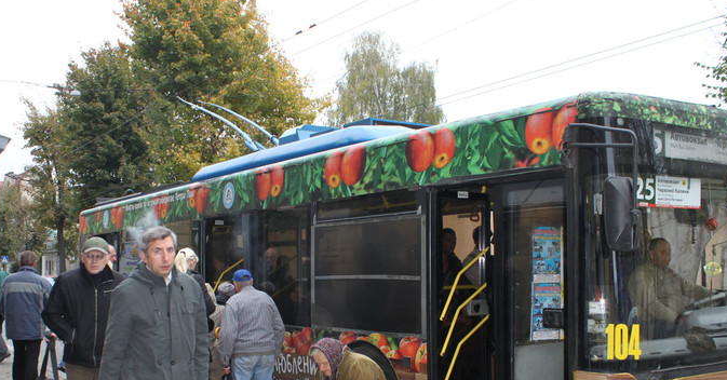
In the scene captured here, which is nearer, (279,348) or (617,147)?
(617,147)

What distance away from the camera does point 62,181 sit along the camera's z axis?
34251 mm

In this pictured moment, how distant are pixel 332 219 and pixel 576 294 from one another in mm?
3035

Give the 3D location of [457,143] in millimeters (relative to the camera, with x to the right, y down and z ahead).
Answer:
(738, -371, 5953)

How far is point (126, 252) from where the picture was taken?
12.5 metres

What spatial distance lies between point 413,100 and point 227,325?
33.7 meters

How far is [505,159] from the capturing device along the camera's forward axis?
17.9 feet

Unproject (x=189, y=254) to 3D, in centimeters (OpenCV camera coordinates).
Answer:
(-172, 63, 729)

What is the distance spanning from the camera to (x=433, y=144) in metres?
6.20

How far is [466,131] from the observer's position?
19.3ft

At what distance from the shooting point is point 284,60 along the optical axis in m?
25.6

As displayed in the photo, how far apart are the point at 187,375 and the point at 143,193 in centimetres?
875

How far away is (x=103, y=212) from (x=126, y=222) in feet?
5.20

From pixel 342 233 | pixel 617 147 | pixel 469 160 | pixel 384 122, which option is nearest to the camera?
pixel 617 147

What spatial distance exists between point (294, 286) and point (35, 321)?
3.51 metres

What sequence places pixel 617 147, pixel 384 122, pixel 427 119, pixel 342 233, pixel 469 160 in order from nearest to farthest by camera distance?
pixel 617 147
pixel 469 160
pixel 342 233
pixel 384 122
pixel 427 119

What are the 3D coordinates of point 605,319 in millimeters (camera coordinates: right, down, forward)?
(1511, 808, 4773)

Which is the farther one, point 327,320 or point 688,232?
point 327,320

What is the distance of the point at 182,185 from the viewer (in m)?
11.4

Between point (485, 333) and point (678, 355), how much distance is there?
5.76 feet

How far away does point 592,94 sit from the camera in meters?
4.96

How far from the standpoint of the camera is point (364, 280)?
6812 mm

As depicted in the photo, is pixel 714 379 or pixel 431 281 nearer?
pixel 714 379
